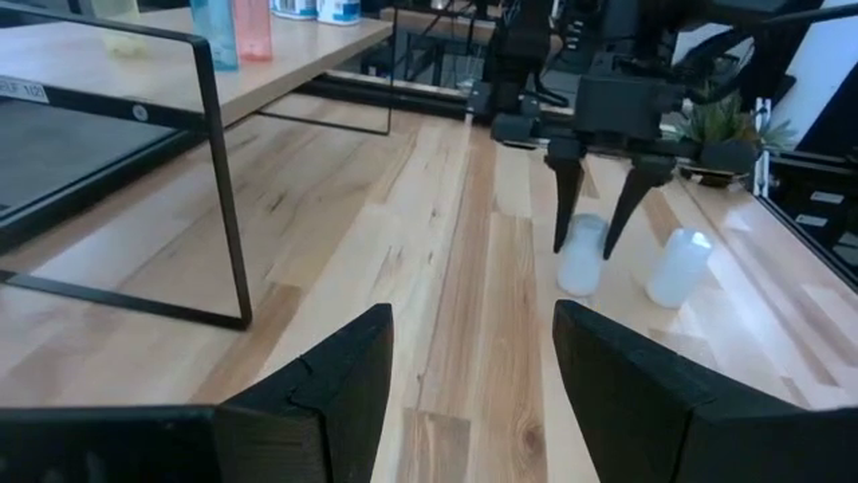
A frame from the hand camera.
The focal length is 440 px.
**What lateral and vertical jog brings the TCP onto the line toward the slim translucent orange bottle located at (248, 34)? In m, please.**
To aim the arm at the slim translucent orange bottle located at (248, 34), jog it 0.137 metres to the left and 0.091 metres up.

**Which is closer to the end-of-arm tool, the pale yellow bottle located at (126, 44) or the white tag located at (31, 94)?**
Out of the pale yellow bottle located at (126, 44) and the white tag located at (31, 94), the TCP is closer to the white tag.

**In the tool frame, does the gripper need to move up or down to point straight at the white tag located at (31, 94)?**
In the gripper frame, the vertical direction toward the white tag located at (31, 94) is up.

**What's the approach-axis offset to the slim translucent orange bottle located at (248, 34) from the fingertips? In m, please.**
Along the gripper's pointing direction, the slim translucent orange bottle located at (248, 34) lies ahead of the fingertips by 0.230 metres.

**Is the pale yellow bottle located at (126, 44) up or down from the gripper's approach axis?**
To aim directly at the pale yellow bottle located at (126, 44), the end effector must shift, in its own frame, up.

